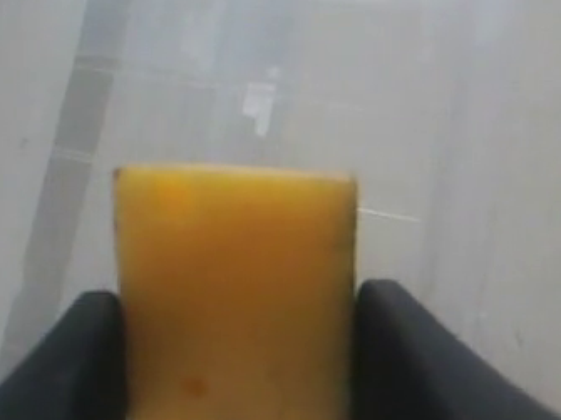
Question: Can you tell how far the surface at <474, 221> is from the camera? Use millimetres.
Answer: 343mm.

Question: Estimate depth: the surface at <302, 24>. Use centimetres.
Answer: 38.3cm.

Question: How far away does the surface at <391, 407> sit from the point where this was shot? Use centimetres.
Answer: 9.7cm.

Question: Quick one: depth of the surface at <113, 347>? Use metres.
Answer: 0.116m.

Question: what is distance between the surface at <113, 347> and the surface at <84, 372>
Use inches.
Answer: 0.6in.

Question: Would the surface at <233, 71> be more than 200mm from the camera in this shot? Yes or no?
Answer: Yes.

